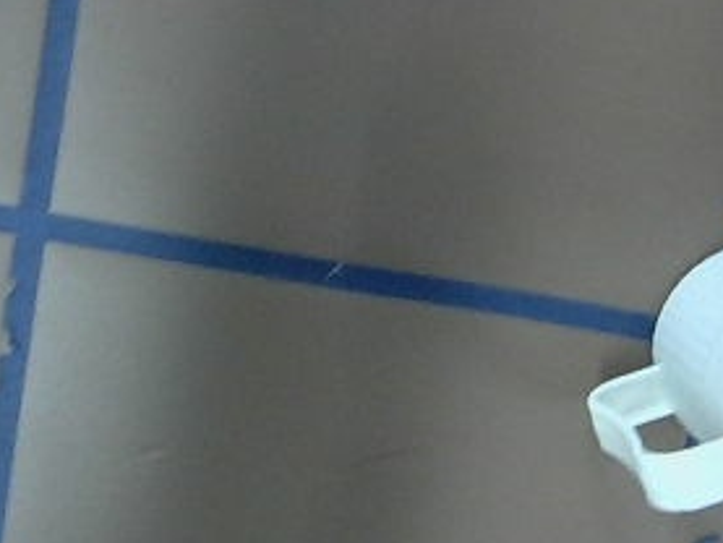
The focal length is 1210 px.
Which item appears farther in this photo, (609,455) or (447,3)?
(609,455)

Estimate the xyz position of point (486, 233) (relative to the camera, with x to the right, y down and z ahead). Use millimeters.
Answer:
(43, -13, 412)

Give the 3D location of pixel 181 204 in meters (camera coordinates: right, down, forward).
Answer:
(-0.060, -0.022, 0.401)

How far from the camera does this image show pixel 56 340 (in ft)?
1.337

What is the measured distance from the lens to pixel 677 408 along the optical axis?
0.402 m

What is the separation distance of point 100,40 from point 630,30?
174mm

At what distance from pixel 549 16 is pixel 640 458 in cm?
14.7

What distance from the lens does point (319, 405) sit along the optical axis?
1.376ft

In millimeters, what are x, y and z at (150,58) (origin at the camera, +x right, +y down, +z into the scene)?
(-68, -69, 391)

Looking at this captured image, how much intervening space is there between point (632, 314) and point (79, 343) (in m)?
0.190

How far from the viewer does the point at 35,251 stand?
0.401m

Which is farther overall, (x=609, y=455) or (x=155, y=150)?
(x=609, y=455)

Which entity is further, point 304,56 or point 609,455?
point 609,455

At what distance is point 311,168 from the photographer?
0.402 meters

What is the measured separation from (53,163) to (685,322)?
8.36 inches

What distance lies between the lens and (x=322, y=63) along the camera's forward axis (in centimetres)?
39.6

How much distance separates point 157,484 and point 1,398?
0.198ft

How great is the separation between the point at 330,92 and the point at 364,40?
2.0 centimetres

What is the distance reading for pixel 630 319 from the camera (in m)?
0.422

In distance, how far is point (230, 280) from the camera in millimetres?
408

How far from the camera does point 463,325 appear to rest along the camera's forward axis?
418 mm
